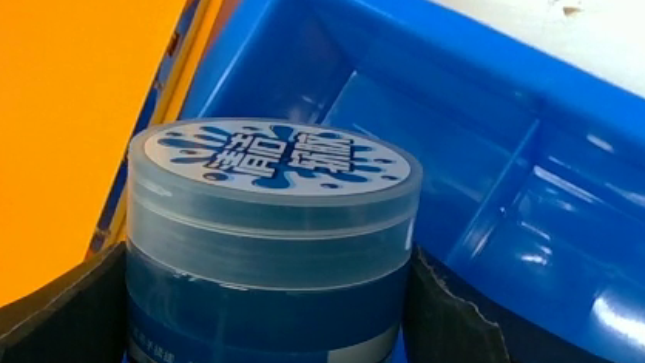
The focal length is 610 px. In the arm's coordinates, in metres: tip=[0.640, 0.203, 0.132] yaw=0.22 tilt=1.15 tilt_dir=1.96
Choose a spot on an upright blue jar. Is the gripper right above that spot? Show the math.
Upright blue jar: pixel (263, 278)
Where the gripper would land: (268, 261)
Offset right in the picture ≈ 0.015 m
Offset up in the picture ≈ -0.009 m
Picture right, in the arm's axes = (cos(yaw), sin(yaw)) = (cos(0.22), sin(0.22)) = (0.976, 0.218)
Picture up, in the arm's axes = (-sin(yaw), cos(yaw)) = (-0.218, 0.976)
Move = offset right * picture right + offset up * picture up = 0.015 * (0.976, 0.218) + (-0.009) * (-0.218, 0.976) = (0.017, -0.006) m
Target = tip + move = (0.640, 0.203) + (0.017, -0.006) = (0.657, 0.197) m
Distance to move = sqrt(0.017^2 + (-0.006)^2) = 0.018 m
Lined up (within 0.02 m)? 0.018 < 0.02, so yes
